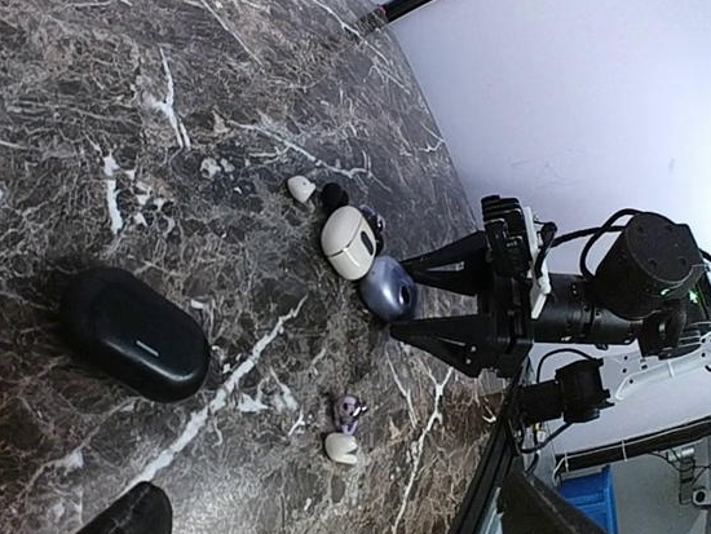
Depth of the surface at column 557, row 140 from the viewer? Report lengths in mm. 749mm.
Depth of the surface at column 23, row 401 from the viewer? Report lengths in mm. 116mm.
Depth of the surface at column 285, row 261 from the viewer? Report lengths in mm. 267mm.
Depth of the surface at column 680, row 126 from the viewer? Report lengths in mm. 637mm.
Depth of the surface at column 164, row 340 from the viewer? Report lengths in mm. 151mm.
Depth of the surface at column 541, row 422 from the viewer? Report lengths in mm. 603mm.
